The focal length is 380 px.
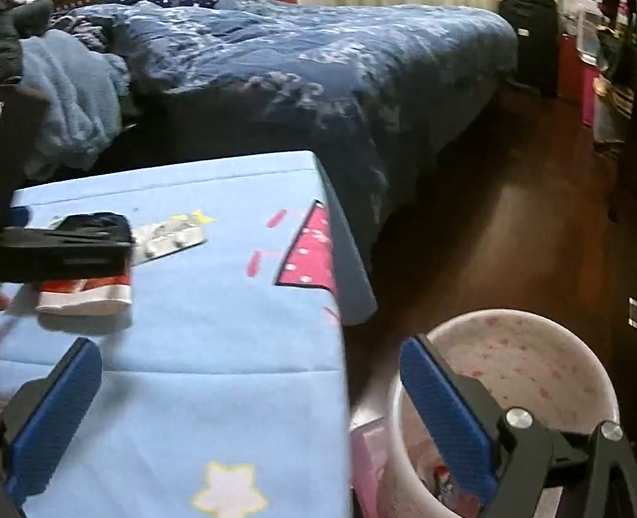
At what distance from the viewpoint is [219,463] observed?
0.175 m

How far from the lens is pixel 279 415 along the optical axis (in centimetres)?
19.9

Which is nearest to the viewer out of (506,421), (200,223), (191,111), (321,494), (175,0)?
(506,421)

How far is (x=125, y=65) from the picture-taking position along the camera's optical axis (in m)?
0.806

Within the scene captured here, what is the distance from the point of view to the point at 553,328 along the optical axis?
321mm

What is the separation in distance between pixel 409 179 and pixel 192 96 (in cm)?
57.1

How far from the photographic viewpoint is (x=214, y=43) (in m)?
0.869

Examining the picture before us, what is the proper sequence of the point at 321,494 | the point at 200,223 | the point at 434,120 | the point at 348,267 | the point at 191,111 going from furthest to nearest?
the point at 434,120
the point at 191,111
the point at 348,267
the point at 200,223
the point at 321,494

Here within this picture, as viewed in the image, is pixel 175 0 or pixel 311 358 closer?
pixel 311 358

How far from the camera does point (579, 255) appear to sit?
1014 millimetres

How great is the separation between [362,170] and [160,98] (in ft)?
1.760

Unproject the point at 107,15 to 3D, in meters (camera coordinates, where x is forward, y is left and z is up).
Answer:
(0.792, 0.575, 0.697)

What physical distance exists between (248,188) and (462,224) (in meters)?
0.949

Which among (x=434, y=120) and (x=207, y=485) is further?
(x=434, y=120)

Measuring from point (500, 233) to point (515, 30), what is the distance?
185.1 centimetres

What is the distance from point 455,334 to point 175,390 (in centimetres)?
25.5

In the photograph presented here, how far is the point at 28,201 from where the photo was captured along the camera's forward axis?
432 millimetres

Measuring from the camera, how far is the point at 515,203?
49.59 inches

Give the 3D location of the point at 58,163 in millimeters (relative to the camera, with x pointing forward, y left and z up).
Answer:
(711, 598, 220)

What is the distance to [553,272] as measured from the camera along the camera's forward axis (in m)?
0.974

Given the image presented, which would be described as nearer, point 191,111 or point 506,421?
point 506,421

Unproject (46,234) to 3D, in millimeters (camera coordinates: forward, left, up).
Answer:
(170, 149, 11)

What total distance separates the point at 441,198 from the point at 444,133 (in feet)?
0.837
